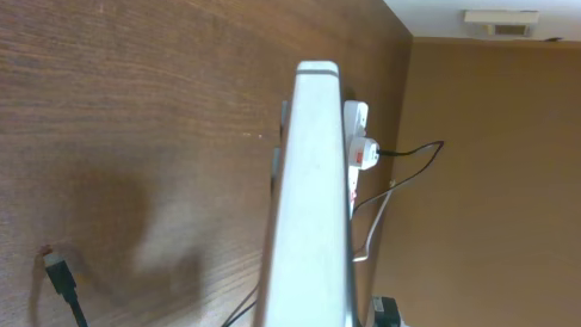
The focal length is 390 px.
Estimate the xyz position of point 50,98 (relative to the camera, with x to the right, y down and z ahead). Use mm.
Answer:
(-138, -37, 235)

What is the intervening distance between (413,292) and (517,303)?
240 millimetres

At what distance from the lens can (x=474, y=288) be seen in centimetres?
88.4

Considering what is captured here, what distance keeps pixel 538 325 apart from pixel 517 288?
0.091 m

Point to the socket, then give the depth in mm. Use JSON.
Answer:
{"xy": [354, 116], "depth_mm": 626}

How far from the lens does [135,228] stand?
11.85 inches

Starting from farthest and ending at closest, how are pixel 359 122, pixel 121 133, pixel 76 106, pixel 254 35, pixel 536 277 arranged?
pixel 536 277
pixel 359 122
pixel 254 35
pixel 121 133
pixel 76 106

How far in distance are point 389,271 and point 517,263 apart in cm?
30.6

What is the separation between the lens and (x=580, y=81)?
0.791 metres

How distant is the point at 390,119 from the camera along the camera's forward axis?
896 mm

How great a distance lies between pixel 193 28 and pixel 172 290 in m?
0.224

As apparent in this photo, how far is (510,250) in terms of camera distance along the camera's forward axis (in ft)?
2.776

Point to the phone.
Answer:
(314, 230)

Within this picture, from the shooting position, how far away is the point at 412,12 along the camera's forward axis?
0.767 meters

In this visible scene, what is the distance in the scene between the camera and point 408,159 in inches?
38.28

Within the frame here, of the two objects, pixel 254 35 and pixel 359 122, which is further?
pixel 359 122

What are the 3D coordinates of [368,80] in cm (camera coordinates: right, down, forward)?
(14.4, -15.2, 71.1)

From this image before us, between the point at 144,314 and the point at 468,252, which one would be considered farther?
the point at 468,252

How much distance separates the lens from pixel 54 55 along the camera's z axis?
0.233m
